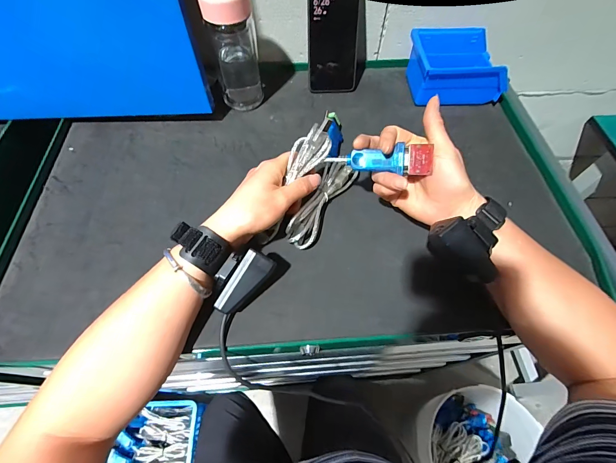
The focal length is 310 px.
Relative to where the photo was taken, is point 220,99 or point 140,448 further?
point 140,448

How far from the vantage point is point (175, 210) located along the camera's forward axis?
1.315ft

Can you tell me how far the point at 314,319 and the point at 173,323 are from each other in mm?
139

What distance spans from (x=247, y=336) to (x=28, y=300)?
24.6 cm

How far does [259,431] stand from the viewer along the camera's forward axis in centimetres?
63.2

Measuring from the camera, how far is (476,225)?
29.3cm

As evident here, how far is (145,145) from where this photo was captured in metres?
0.46

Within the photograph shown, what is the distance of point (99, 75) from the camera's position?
818 mm

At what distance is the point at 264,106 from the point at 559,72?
2.977 feet

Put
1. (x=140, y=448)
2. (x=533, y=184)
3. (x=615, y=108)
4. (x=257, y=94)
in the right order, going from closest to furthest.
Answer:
1. (x=533, y=184)
2. (x=257, y=94)
3. (x=615, y=108)
4. (x=140, y=448)

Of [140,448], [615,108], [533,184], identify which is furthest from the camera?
[140,448]

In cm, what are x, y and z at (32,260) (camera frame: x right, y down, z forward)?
(-32.6, 3.5, 36.4)

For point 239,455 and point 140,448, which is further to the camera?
point 140,448

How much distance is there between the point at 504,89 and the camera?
0.48 metres

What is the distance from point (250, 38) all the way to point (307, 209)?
0.850 ft

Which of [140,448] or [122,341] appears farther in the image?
[140,448]

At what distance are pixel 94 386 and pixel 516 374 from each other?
1.21 meters

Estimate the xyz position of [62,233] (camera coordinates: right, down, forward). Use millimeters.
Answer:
(-307, 2, 384)

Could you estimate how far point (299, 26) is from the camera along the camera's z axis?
0.50 m

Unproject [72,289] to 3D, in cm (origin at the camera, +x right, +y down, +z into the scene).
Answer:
(-26.5, 6.5, 34.6)

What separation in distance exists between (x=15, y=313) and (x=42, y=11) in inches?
28.71

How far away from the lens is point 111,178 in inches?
16.85

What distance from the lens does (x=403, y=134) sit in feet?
1.08
